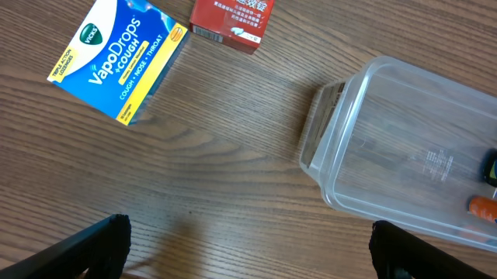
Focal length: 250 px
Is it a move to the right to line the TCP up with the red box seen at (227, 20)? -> nope
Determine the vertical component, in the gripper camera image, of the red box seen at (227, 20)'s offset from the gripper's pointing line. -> up by 70 millimeters
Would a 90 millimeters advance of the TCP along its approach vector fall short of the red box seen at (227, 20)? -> yep
